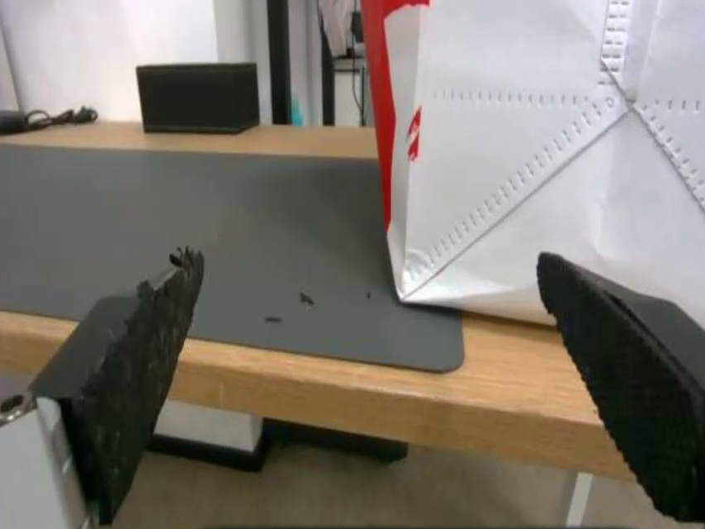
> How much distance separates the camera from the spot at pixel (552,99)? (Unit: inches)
8.4 inches.
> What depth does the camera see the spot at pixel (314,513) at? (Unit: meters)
1.082 meters.
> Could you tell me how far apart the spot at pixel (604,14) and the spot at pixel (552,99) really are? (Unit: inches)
1.4 inches.
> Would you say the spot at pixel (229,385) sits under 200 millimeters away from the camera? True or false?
False.
